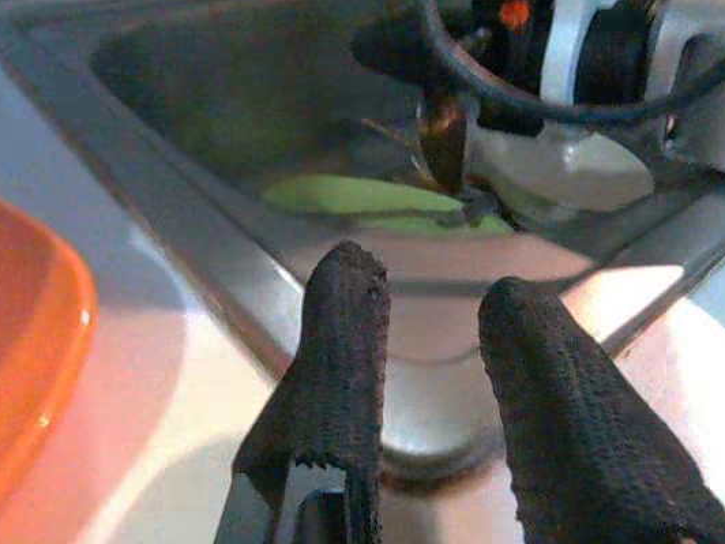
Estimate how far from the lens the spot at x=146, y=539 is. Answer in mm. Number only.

112

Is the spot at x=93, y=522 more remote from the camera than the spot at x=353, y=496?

yes

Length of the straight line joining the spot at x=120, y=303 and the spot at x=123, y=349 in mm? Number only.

19

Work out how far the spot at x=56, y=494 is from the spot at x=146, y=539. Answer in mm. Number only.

23

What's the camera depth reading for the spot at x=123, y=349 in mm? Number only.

148

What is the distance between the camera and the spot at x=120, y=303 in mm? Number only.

162

